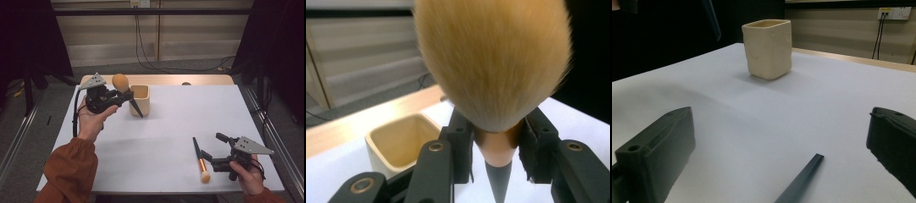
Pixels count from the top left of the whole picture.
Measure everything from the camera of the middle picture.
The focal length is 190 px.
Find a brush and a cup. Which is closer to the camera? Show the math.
Brush: at (492, 65), depth: about 5.7 cm
Cup: at (400, 140), depth: about 26.9 cm
Depths: 5.7 < 26.9
Answer: brush
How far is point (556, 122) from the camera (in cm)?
49.2
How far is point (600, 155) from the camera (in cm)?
41.6
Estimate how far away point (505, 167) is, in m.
0.10
